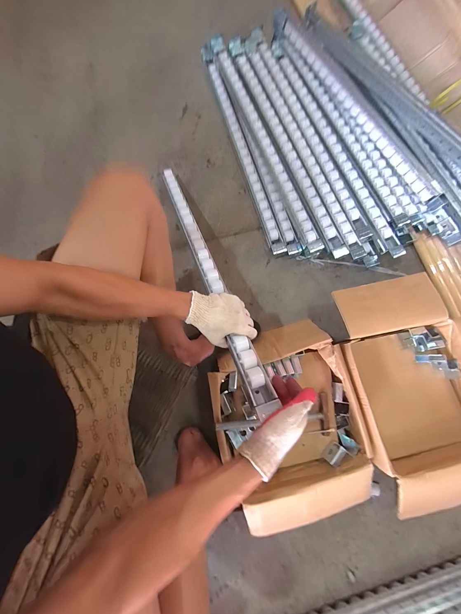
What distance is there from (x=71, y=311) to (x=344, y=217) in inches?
29.73

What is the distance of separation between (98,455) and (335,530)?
24.99 inches

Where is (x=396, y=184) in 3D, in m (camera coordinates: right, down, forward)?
(0.540, -0.400, 0.788)

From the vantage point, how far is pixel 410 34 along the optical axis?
1.109 meters

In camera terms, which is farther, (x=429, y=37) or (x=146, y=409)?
(x=429, y=37)

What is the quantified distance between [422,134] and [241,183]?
612 mm

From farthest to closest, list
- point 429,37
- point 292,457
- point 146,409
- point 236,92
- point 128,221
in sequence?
point 429,37
point 236,92
point 292,457
point 146,409
point 128,221

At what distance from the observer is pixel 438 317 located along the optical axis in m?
0.619

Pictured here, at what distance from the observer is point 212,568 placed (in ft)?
1.974

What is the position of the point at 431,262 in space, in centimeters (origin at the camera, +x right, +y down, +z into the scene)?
(66.9, -14.7, 80.2)

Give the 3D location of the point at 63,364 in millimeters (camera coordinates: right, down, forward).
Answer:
(-266, 92, 385)

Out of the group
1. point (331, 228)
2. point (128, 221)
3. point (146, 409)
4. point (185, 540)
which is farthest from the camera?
point (331, 228)

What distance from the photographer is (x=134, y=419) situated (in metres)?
0.492

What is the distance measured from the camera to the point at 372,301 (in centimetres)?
64.3

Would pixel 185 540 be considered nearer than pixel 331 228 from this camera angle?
Yes

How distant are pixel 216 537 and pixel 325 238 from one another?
87.9 cm

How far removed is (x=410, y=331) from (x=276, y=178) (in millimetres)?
611

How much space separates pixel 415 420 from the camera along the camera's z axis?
25.82 inches

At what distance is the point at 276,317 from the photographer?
29.20 inches

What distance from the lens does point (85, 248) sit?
408 millimetres

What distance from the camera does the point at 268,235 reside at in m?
0.780

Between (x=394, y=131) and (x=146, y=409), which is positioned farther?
(x=394, y=131)

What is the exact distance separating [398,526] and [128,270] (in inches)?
36.10
